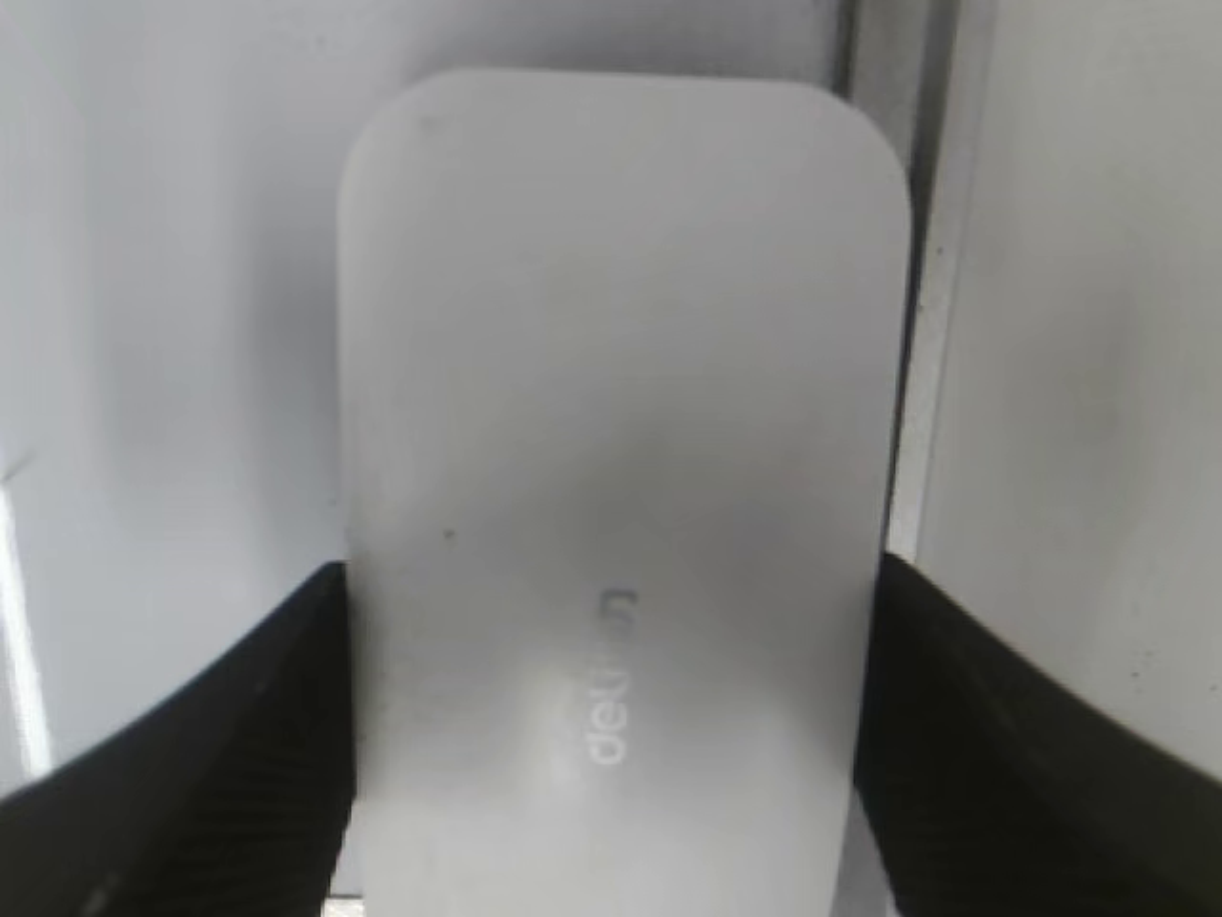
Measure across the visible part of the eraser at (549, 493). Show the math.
Physical size ≈ 5.9 cm
Endpoints: (346, 493), (884, 493)
Apparent size = 884 - 346 = 538 px
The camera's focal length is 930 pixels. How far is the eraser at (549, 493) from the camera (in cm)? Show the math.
Distance = focal length × physical size / apparent size = 930 × 5.9 / 538 = 10.2 cm
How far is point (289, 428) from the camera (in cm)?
13.1
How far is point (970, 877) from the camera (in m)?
0.085
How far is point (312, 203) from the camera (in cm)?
12.3
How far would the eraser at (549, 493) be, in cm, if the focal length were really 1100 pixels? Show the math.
Distance = focal length × physical size / apparent size = 1100 × 5.9 / 538 = 12.1 cm
